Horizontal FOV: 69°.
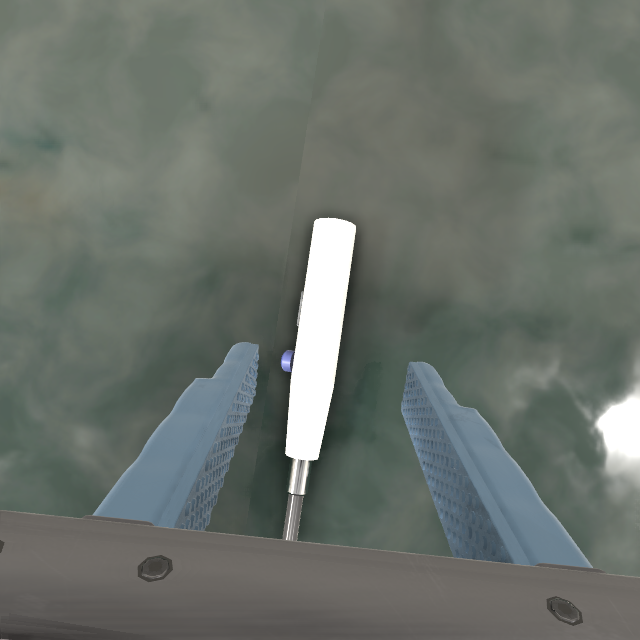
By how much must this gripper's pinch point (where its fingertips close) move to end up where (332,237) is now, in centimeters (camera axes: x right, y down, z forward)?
(0.2, -7.0, 4.4)

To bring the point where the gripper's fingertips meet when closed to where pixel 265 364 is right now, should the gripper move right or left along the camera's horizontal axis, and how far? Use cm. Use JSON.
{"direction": "left", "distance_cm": 3.6}

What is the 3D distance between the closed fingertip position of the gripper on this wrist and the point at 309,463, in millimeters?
67

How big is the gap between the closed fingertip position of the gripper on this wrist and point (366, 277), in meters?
0.087

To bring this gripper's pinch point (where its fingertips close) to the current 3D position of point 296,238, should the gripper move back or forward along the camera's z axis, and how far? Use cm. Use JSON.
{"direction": "forward", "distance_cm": 6.8}

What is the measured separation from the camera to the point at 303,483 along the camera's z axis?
24.7cm

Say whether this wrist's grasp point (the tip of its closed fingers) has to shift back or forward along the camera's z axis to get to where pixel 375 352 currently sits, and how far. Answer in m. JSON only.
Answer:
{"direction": "forward", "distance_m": 0.064}

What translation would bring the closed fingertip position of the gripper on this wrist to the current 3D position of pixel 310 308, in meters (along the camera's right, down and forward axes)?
(-0.010, -0.032, 0.043)

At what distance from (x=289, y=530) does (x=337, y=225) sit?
16.5 cm

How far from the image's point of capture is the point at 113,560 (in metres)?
0.066

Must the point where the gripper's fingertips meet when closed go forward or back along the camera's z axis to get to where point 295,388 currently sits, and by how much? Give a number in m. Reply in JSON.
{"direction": "forward", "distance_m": 0.041}

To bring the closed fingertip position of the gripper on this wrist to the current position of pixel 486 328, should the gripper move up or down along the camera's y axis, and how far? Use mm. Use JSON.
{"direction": "up", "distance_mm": 21}

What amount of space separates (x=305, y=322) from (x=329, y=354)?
2.2cm

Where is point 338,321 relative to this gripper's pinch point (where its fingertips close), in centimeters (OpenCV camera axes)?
(0.5, -2.5, 4.5)

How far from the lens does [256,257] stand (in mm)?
273

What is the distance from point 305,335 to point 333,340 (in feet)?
0.050

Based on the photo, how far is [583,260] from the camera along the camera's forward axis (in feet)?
0.913

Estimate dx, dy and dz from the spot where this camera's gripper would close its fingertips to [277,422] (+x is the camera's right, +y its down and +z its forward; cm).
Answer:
(-2.9, 3.3, 5.9)

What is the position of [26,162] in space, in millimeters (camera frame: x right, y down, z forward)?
(-173, -93, 273)

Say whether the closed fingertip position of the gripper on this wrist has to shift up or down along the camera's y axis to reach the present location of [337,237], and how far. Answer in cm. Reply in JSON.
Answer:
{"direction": "up", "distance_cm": 7.0}
